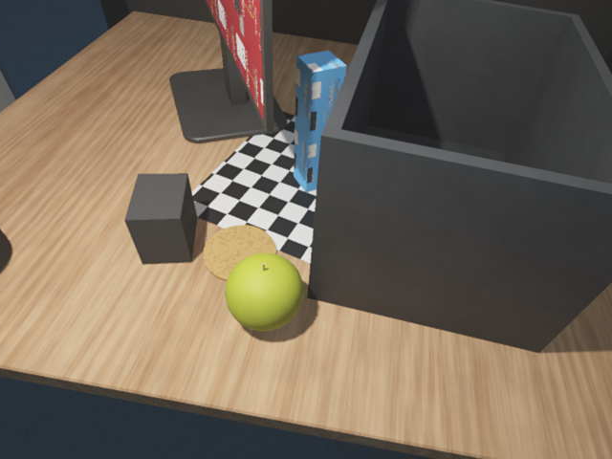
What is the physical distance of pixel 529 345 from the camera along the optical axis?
1.392ft

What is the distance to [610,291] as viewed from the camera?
490 millimetres

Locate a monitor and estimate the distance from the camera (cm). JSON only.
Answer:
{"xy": [229, 103], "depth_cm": 71.3}

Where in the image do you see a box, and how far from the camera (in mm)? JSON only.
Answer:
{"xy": [163, 218], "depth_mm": 436}

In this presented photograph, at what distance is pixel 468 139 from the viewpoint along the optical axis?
0.672 m

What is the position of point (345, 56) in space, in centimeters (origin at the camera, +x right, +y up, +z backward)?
(8.7, 37.6, -88.5)

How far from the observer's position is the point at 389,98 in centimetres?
65.9

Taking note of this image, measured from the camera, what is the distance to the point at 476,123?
0.649m

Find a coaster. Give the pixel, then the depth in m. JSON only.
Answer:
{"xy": [234, 248], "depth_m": 0.505}

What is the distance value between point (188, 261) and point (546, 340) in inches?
15.87

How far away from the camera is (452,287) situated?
38.8 centimetres

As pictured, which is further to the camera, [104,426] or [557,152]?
[104,426]

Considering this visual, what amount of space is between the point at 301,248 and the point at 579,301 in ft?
0.986

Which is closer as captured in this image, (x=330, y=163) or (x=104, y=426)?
(x=330, y=163)

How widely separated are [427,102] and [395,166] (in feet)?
1.297

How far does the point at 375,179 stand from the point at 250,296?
0.536 feet

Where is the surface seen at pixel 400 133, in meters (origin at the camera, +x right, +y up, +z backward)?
(0.162, 0.165, -0.694)

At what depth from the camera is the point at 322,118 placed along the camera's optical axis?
502 mm

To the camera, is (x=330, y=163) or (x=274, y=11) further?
(x=274, y=11)

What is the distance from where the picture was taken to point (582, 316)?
46.4 centimetres
